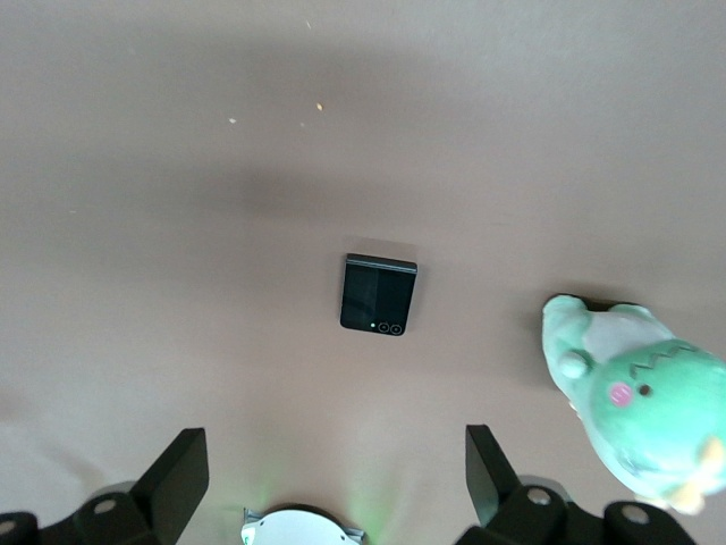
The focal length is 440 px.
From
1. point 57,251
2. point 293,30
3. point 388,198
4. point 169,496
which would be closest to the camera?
point 169,496

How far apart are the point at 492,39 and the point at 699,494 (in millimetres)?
365

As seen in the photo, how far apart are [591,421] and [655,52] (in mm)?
292

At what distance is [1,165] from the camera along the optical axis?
1.440 ft

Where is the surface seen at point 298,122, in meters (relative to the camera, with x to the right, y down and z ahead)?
(-0.059, -0.135, 0.389)

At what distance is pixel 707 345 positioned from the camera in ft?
1.485

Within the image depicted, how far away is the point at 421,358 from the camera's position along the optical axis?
1.643ft

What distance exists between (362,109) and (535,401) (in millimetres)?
380

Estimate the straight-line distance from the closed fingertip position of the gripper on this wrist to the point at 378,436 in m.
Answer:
0.433

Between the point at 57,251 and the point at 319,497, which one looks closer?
the point at 57,251

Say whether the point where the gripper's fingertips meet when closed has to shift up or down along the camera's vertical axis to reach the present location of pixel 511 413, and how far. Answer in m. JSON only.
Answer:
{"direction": "down", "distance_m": 0.108}

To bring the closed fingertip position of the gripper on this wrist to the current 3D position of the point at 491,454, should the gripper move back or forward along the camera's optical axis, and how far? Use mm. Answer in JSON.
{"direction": "back", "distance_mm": 38}

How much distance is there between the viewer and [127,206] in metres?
0.446

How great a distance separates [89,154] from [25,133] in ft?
0.206

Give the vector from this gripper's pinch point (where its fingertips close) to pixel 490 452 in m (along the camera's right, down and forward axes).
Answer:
(0.047, -0.008, -0.037)

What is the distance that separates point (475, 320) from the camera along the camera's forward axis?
470 millimetres

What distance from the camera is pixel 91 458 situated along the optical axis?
655 millimetres

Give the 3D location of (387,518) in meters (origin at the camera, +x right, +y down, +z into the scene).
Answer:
(0.032, 0.363, 0.650)

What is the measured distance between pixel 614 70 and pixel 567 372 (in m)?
0.249

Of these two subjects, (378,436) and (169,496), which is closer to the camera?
(169,496)

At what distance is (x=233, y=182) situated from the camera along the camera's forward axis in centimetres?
42.3

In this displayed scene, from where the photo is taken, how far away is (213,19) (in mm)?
357

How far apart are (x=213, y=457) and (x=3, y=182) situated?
0.425 metres

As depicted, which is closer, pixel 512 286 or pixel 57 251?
pixel 512 286

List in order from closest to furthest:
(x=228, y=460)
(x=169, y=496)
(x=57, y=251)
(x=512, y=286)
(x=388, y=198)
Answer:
(x=169, y=496) → (x=388, y=198) → (x=512, y=286) → (x=57, y=251) → (x=228, y=460)

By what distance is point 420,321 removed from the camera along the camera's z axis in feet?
1.569

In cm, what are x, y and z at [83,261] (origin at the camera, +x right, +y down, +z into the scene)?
(-31.5, -1.4, 48.5)
